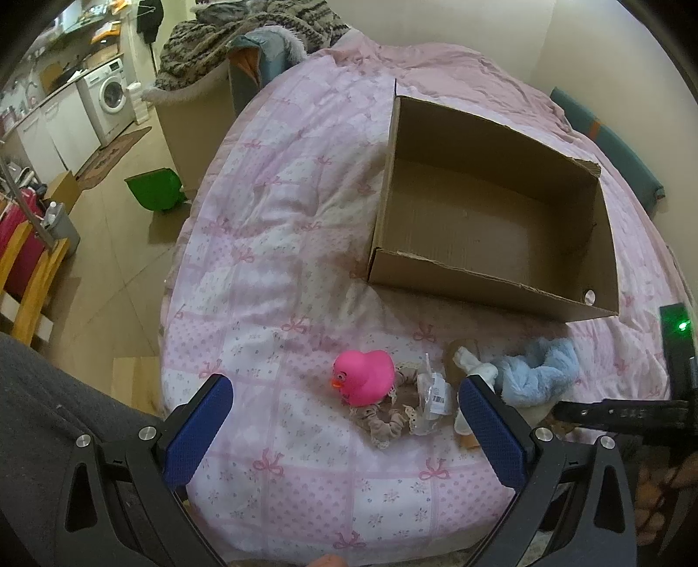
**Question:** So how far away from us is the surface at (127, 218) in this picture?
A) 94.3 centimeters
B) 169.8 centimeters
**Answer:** A

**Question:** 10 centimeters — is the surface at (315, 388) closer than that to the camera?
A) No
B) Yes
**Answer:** A

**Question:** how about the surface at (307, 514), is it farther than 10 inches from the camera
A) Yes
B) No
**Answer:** B

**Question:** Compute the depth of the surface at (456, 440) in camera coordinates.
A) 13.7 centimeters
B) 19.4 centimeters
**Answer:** B

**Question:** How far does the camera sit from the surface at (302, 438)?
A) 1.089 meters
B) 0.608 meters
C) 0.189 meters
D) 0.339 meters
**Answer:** C

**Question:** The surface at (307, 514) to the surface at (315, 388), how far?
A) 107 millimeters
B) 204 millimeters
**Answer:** A

